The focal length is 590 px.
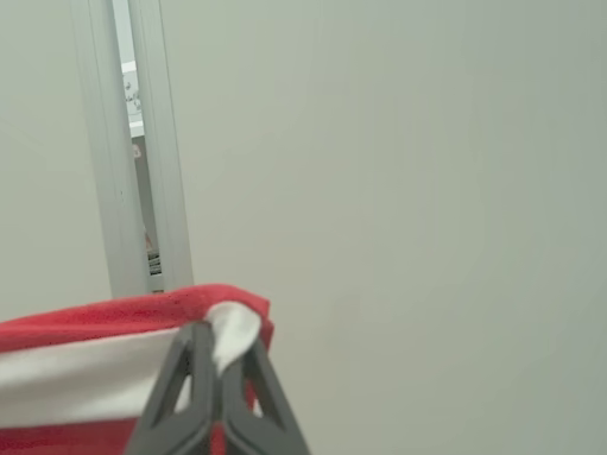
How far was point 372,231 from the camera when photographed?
523mm

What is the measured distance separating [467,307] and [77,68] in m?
0.389

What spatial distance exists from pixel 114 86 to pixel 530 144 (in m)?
0.340

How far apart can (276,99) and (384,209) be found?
13.1 cm

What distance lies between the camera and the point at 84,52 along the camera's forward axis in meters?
0.497

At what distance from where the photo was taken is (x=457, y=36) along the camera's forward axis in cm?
50.6

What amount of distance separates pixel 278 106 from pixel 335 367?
234 millimetres

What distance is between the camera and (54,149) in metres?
0.508

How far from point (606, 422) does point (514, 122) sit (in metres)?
0.254

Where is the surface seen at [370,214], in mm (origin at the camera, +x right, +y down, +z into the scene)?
(54, -10, 523)

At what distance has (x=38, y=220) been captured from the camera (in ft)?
1.680

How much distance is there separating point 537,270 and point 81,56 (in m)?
0.418

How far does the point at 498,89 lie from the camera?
50.6cm

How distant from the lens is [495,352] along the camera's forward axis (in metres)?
0.522

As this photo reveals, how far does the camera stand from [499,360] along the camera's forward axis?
52.2cm

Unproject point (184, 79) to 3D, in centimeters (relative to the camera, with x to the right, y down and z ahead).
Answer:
(-10.1, -12.5, 50.6)

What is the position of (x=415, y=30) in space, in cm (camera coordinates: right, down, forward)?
(8.5, -15.5, 51.0)

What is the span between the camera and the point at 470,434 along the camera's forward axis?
524 mm
